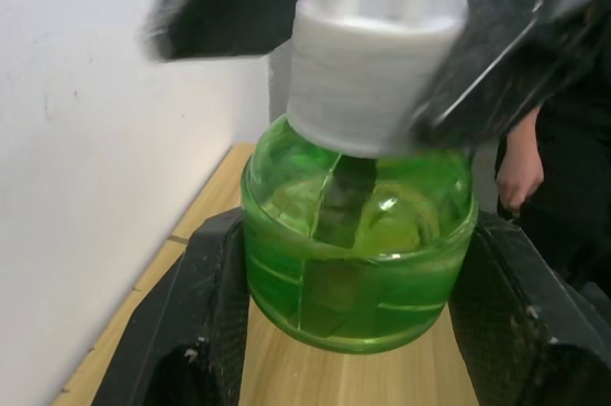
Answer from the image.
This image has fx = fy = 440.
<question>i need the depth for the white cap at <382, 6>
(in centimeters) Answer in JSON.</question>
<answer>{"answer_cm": 5.2}</answer>
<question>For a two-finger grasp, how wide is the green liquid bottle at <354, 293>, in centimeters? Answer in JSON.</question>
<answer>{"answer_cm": 3.6}</answer>
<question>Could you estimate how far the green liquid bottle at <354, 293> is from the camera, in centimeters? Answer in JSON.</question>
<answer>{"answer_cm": 6.9}</answer>
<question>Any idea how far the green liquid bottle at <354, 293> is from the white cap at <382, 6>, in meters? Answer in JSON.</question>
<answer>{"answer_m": 0.042}</answer>
